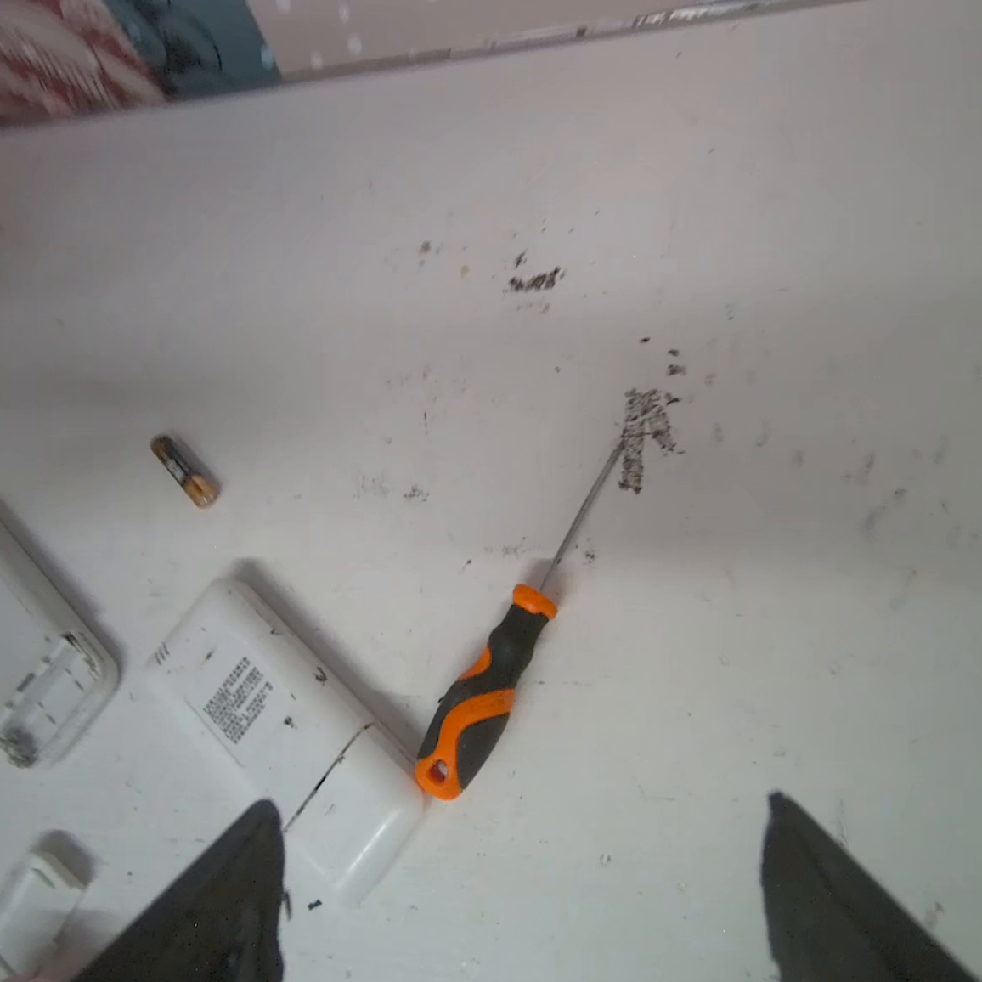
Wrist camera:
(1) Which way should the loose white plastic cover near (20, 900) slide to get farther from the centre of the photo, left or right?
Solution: left
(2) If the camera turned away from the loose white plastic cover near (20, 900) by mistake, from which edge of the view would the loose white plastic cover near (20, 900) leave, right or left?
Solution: left
